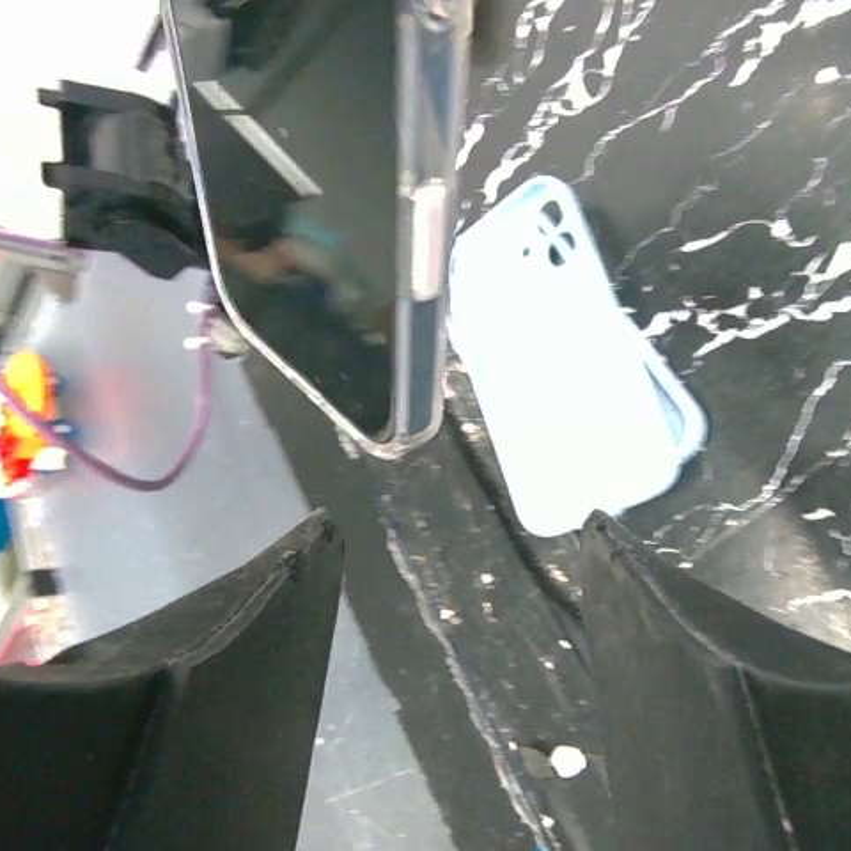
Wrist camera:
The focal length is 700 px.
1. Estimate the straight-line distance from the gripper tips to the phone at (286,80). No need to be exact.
4in away.
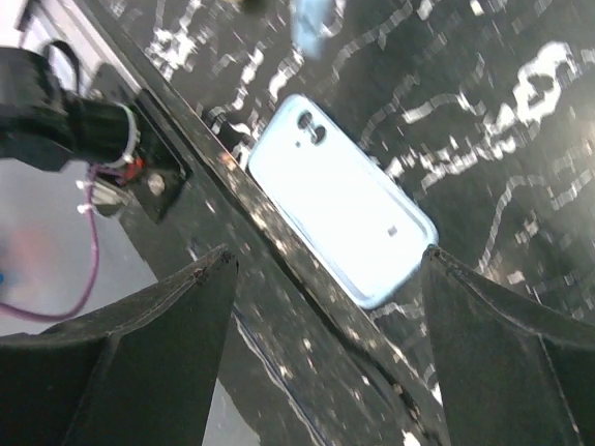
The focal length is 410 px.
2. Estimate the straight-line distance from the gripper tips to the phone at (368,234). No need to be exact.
5in away.
